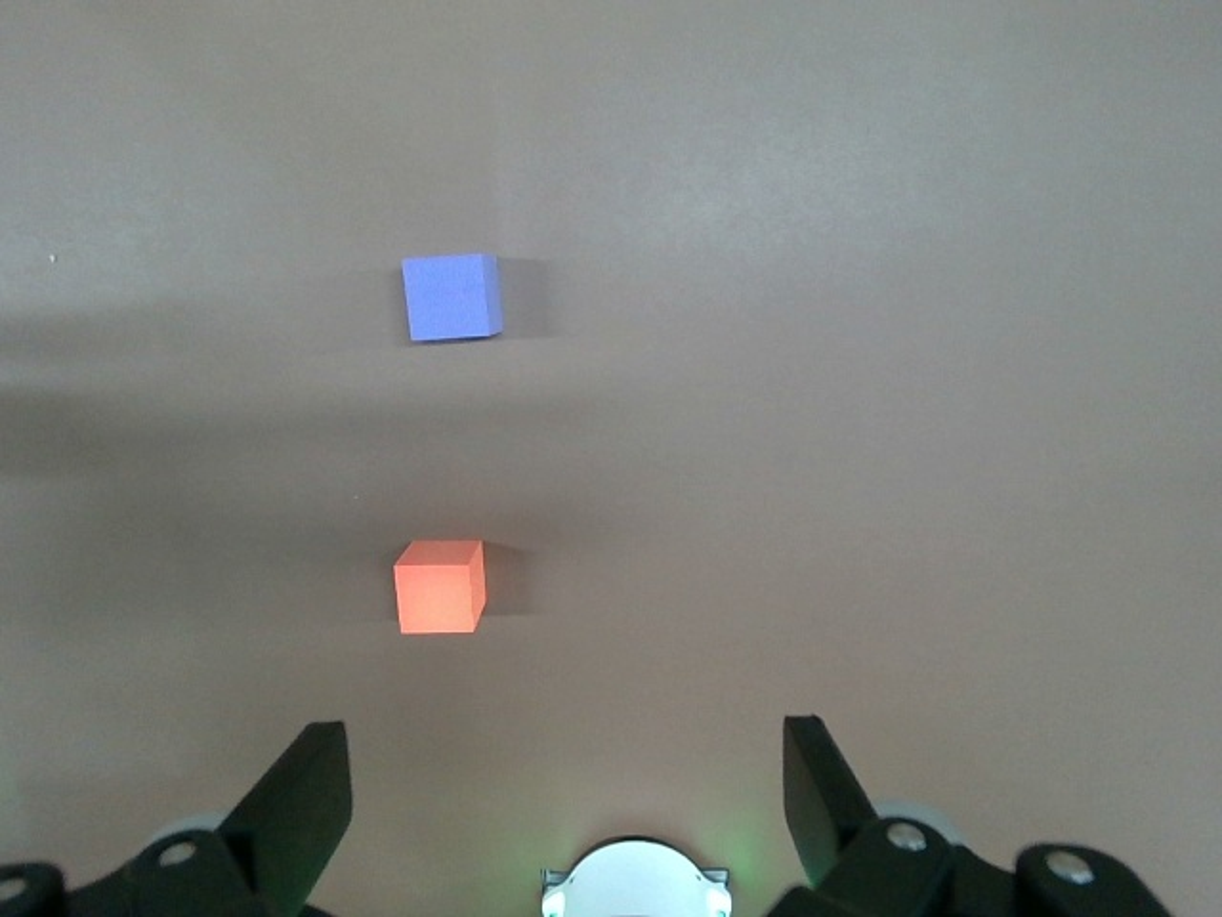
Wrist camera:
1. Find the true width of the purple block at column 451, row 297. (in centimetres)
7.1 cm
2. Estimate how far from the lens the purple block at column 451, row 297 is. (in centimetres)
54.4 cm
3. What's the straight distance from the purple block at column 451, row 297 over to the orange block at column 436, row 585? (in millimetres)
231 mm
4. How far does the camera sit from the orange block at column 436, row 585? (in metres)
0.602 m
